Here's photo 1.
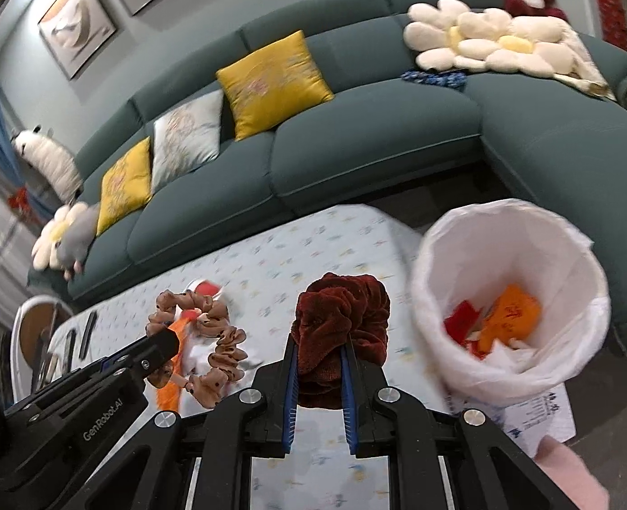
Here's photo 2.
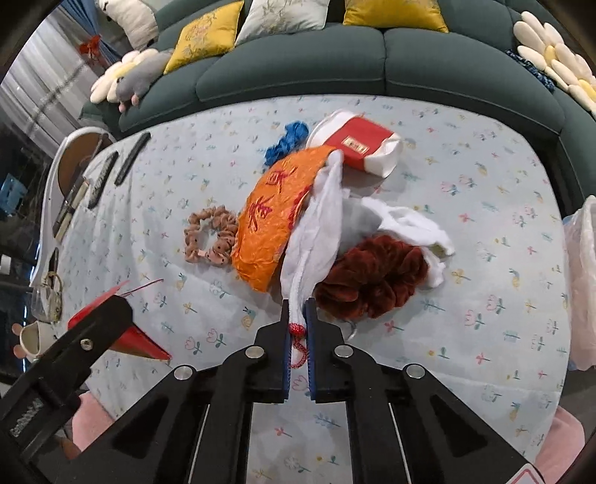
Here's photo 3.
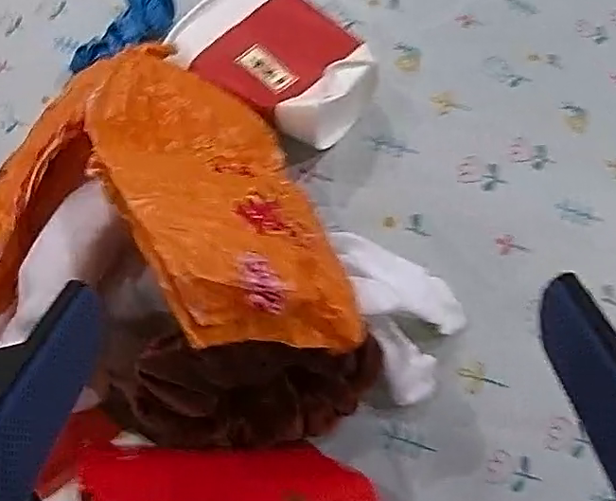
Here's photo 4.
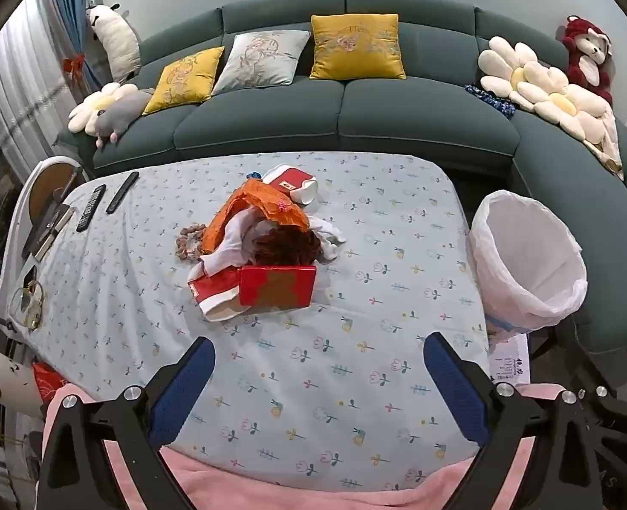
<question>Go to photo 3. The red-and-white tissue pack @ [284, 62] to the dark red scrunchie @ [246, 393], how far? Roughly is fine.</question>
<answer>roughly 16 centimetres</answer>
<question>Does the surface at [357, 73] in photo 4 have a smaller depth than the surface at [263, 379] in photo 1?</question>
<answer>no</answer>
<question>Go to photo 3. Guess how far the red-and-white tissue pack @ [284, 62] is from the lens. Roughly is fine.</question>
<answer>roughly 27 centimetres</answer>
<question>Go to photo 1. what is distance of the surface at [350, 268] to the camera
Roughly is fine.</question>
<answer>roughly 39 centimetres</answer>
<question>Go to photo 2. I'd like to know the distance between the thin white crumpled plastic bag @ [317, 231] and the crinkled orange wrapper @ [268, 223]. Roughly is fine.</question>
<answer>roughly 6 centimetres</answer>
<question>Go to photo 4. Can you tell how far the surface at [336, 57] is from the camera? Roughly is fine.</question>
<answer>roughly 94 centimetres</answer>
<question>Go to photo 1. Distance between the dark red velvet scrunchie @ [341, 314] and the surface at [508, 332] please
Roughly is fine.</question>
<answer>roughly 42 centimetres</answer>
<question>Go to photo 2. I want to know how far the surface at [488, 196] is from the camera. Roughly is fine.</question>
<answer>roughly 19 centimetres</answer>
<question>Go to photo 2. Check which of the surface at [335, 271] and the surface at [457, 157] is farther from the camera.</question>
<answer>the surface at [457, 157]</answer>
